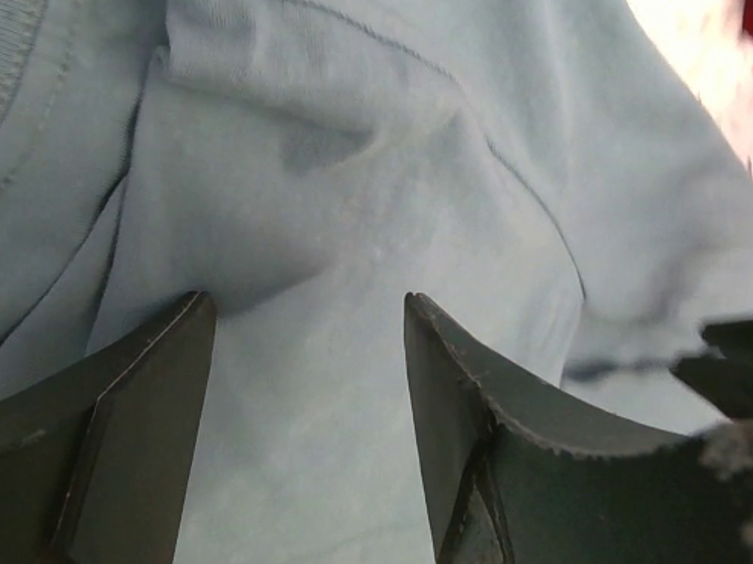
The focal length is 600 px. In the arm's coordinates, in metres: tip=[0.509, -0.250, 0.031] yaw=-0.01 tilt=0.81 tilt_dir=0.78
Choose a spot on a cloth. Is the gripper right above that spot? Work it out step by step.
Cloth: at (308, 76)
Where the gripper would land: (279, 285)
Gap right in the image ~ 0.004 m
Gap up in the image ~ 0.054 m
Image right, in the arm's axes = (cos(yaw), sin(yaw)) = (cos(-0.01), sin(-0.01)) = (1.000, -0.010)
Image up, in the arm's axes = (-sin(yaw), cos(yaw)) = (0.010, 1.000)
Move = gap right * image right + gap up * image up = 0.004 * (1.000, -0.010) + 0.054 * (0.010, 1.000) = (0.005, 0.054) m
New position = tip + move = (0.509, -0.250) + (0.005, 0.054) = (0.514, -0.196) m
Distance to move = sqrt(0.005**2 + 0.054**2) = 0.054 m
Lined up (within 0.02 m)? 0.054 >= 0.02, so no
